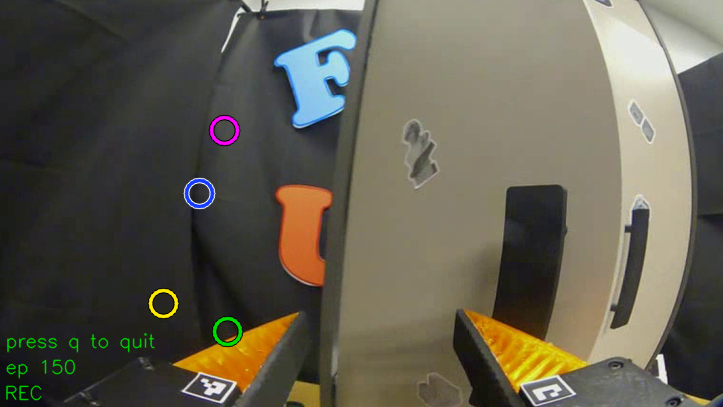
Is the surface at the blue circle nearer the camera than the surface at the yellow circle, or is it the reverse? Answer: I'd say the surface at the yellow circle.
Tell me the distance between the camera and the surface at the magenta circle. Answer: It's 71.4 centimetres away.
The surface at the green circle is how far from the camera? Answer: The depth is 70.7 centimetres.
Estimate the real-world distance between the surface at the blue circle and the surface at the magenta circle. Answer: Approximately 19.4 centimetres.
